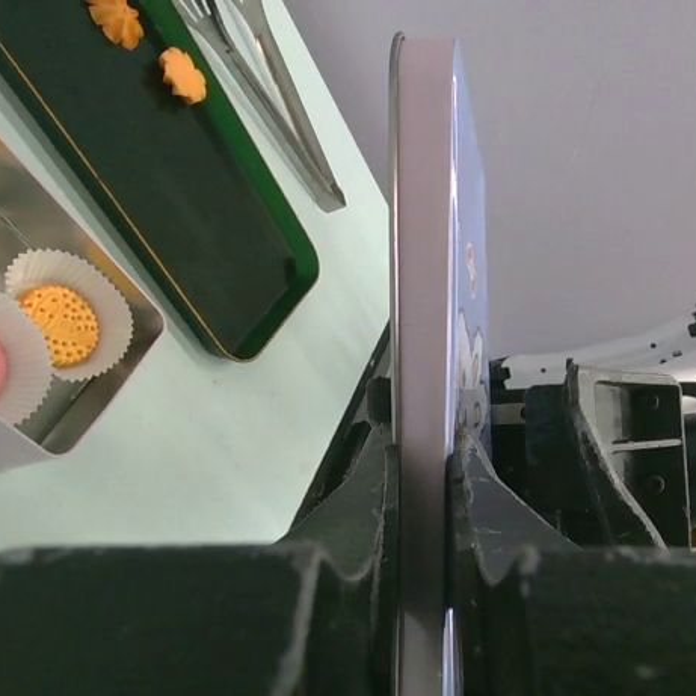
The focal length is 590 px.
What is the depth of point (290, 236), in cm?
57.3
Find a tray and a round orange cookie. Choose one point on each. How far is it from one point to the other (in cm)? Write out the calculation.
Tray: at (175, 172), depth ~ 46.5 cm
Round orange cookie: at (61, 313), depth ~ 34.6 cm
Difference across the image ~ 12.3 cm
Depth difference = 46.5 - 34.6 = 11.9 cm
Straight-line distance = sqrt(difference across the image**2 + depth difference**2) = sqrt(12.3**2 + 11.9**2) = 17.1 cm
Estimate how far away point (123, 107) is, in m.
0.431
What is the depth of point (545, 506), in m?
0.244
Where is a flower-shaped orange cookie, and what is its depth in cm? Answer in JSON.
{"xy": [189, 83], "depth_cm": 47.8}
